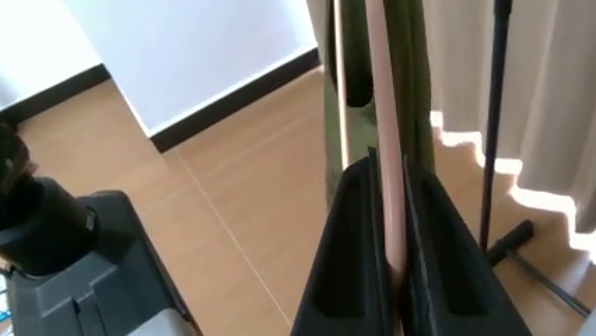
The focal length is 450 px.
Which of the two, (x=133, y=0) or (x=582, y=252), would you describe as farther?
(x=133, y=0)

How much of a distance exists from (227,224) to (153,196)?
38.6 centimetres

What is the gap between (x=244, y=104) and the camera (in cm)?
200.5

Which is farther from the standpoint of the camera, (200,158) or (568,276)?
(200,158)

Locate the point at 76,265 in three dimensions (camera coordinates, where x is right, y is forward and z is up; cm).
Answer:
(-23.0, 49.9, -10.3)

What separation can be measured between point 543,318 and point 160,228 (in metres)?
1.271

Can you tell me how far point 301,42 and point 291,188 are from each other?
0.728 metres

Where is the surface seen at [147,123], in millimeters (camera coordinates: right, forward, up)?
(-594, 1913, 173)

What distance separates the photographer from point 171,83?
6.066ft

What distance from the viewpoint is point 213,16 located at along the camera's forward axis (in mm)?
1767

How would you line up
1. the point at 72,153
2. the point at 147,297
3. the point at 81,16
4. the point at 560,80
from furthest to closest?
the point at 72,153, the point at 81,16, the point at 560,80, the point at 147,297

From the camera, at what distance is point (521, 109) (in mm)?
1048

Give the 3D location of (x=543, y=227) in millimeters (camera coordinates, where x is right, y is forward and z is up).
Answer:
(665, 1153, -160)

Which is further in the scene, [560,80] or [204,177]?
[204,177]

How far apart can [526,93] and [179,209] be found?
122.9cm

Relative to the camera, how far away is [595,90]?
83.1cm

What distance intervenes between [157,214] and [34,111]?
3.699 ft

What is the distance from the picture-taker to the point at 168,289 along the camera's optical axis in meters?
0.456

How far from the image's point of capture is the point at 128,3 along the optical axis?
1.629 m

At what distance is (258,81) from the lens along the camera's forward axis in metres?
1.973

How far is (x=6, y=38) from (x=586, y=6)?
7.545 feet

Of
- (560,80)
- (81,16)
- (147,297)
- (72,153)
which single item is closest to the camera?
(147,297)

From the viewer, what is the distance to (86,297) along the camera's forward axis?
1.538 ft
